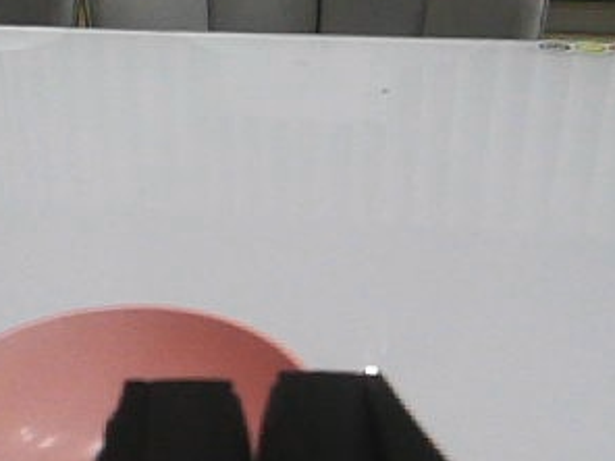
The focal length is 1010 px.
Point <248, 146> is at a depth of 66.6cm.
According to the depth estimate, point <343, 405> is 11.5cm from the camera.
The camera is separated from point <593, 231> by 57.5cm.
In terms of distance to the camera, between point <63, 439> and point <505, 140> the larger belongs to point <505, 140>.
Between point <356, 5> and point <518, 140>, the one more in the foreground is point <518, 140>.
